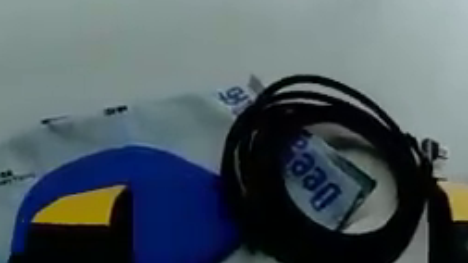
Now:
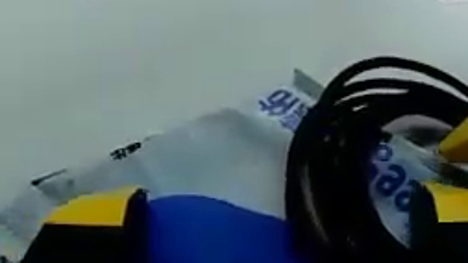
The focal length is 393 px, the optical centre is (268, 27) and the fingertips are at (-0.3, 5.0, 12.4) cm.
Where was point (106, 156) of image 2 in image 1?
[100, 111]
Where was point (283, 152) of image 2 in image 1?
[226, 132]
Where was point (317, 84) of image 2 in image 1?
[262, 87]
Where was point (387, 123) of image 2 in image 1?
[308, 125]
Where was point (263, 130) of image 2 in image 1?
[219, 114]
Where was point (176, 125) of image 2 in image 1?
[156, 98]
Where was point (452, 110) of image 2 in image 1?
[366, 124]
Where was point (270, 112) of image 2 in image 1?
[226, 101]
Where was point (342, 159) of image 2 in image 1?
[259, 145]
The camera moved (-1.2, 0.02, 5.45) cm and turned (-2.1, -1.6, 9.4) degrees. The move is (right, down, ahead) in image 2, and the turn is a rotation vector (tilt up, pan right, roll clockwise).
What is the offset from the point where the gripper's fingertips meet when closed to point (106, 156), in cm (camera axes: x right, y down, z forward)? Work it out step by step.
Same point in image 1: (100, 111)
Lens distortion: noticeable, but triangulation still works here
Corrected for the turn = (100, 111) rotated by (2.1, 1.6, -9.4) degrees = (129, 120)
Shift in y = 120 - 156 = -36 px
Pixels from centre = 120 - 27 = 93 px
Depth = (focal length · move down - pixels from centre · move ahead) / shift = (393 · 0.02 - 93 · 5.45) / (-36) = (7.86 - 506.85) / (-36) = -498.99 / (-36) = 13.9 cm
Right of the camera ≈ -6.4 cm
Down from the camera ≈ 5.0 cm
From the fingertips = (right, down, depth) - fingertips = (-6.4, 5.0, 13.9) - (-0.3, 5.0, 12.4) = (-6.1, 0.0, 1.5) cm
Between the fingers? no
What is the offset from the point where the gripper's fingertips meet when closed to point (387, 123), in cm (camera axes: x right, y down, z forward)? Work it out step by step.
Same point in image 1: (308, 125)
Lens distortion: too large to triangulate
Estimated depth ≈ 15.2 cm
Right of the camera ≈ 4.8 cm
Down from the camera ≈ 3.9 cm
From the fingertips = (right, down, depth) - fingertips = (4.8, 3.9, 15.2) - (-0.3, 5.0, 12.4) = (5.1, -1.1, 2.8) cm
Between the fingers? no
